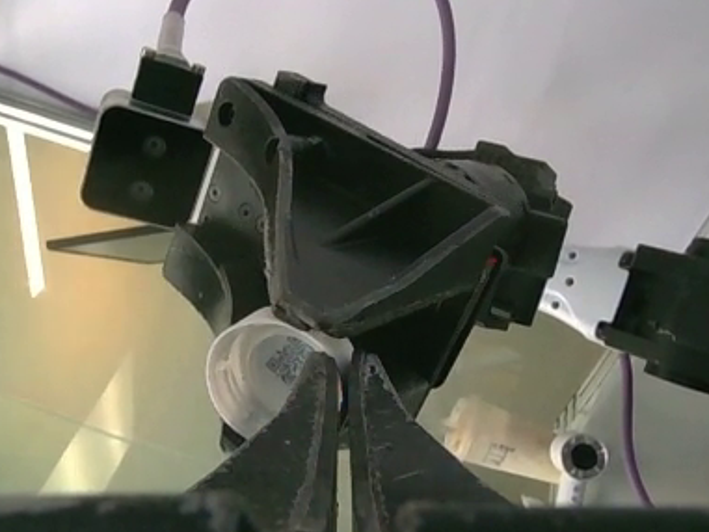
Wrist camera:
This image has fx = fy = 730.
**Question:** Quick one: depth of the surface at [283, 114]?
Options: 22.7 cm | 14.2 cm
**Answer:** 22.7 cm

**Question:** Okay, the surface at [134, 423] versus the surface at [69, 106]: which one's closer to the camera?
Options: the surface at [69, 106] | the surface at [134, 423]
**Answer:** the surface at [69, 106]

**Question:** Find the distance between the surface at [471, 95] and the camera.
Options: 74.3 cm | 35.5 cm
**Answer:** 74.3 cm

